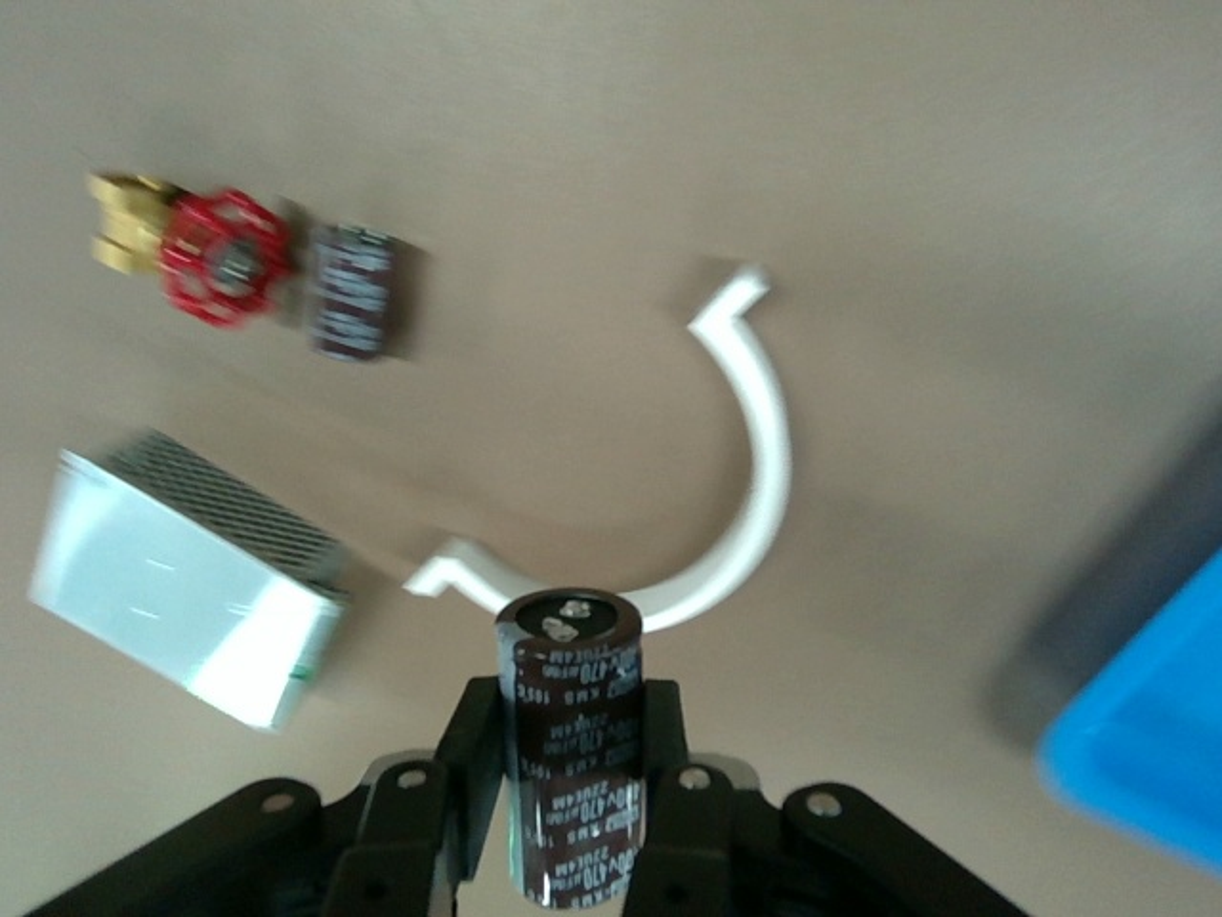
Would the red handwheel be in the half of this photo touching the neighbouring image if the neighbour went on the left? yes
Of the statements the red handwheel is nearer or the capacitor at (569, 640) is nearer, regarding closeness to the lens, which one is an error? the red handwheel is nearer
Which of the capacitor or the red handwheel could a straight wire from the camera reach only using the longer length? the red handwheel
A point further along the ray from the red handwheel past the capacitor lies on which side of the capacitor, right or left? right
